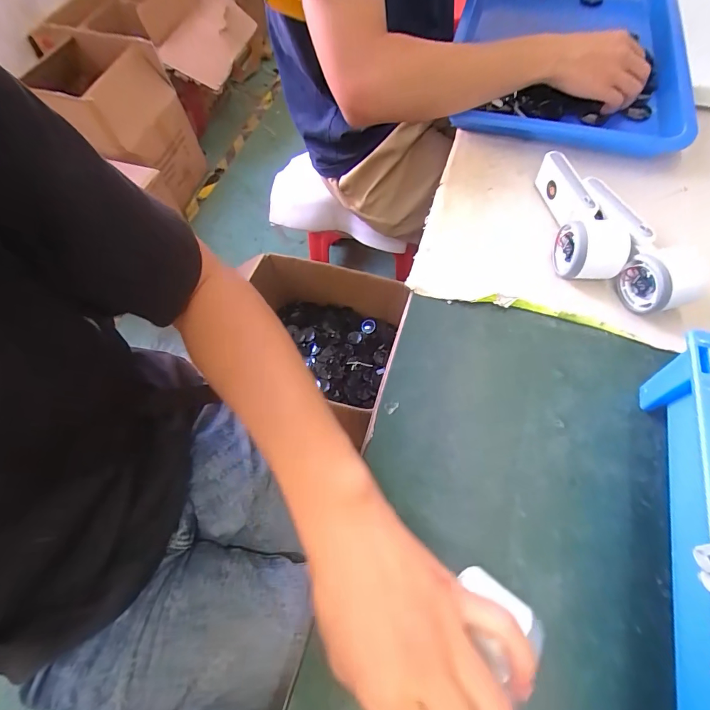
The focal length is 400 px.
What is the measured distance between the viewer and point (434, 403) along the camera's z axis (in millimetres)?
372

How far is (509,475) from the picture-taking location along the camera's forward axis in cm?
33.6

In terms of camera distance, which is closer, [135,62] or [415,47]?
[415,47]

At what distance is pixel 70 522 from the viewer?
1.153ft

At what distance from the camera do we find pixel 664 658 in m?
0.28

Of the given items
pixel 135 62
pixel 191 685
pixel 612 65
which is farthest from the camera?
pixel 135 62

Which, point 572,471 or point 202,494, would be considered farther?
point 202,494

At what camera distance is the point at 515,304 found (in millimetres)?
403

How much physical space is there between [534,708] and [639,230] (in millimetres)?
406

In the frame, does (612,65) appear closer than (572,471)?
No

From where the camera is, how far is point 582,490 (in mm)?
333

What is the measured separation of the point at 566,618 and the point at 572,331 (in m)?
0.25

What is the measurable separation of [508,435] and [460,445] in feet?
0.14

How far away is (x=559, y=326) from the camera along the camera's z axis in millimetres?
395

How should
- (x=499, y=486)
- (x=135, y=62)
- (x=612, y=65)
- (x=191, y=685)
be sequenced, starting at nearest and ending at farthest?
1. (x=499, y=486)
2. (x=191, y=685)
3. (x=612, y=65)
4. (x=135, y=62)

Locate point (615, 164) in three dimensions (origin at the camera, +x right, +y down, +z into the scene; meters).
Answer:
(0.326, -0.238, 0.470)

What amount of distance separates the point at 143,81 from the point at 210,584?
4.461ft

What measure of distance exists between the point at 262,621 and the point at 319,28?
591 mm

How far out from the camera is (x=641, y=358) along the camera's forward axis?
14.65 inches

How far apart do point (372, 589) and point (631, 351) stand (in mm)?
325

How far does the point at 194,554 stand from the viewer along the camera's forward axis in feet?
1.47

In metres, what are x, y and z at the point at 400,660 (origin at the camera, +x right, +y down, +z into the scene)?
(0.023, 0.150, 0.205)

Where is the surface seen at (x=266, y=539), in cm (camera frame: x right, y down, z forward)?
(-9.9, 20.7, 46.7)
